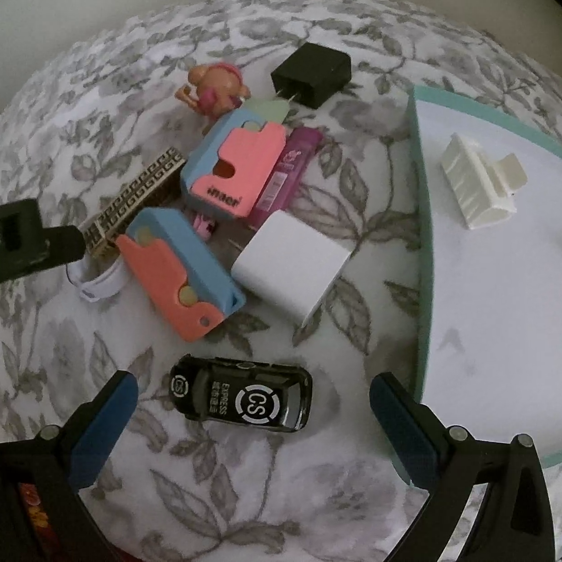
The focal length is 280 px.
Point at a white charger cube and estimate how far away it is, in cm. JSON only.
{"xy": [290, 265], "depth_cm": 11.9}
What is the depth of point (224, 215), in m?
0.134
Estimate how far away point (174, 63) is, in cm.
21.3
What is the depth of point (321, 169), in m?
0.153
